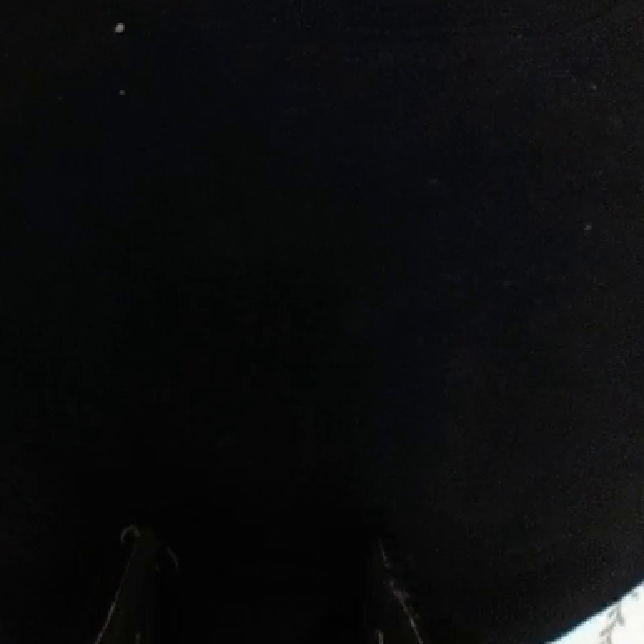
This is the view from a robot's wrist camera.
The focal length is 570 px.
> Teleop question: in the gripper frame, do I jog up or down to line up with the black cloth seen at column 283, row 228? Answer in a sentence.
In the tool frame, the vertical direction toward the black cloth seen at column 283, row 228 is up.
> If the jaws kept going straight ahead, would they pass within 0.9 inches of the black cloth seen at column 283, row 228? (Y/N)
N
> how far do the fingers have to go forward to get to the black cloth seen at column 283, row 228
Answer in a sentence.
The remaining forward travel before the fingers are even with the black cloth seen at column 283, row 228 is 3.2 centimeters.
